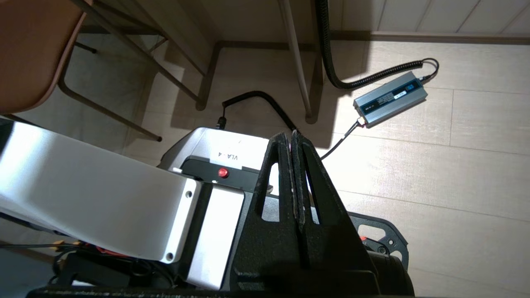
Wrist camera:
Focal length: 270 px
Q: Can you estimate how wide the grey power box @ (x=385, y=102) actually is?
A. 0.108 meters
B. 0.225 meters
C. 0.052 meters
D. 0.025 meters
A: A.
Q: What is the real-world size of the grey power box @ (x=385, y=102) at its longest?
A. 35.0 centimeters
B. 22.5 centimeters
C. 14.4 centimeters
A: B.
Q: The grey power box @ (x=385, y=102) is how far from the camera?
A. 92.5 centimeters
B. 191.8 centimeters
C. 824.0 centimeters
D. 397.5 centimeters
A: A.
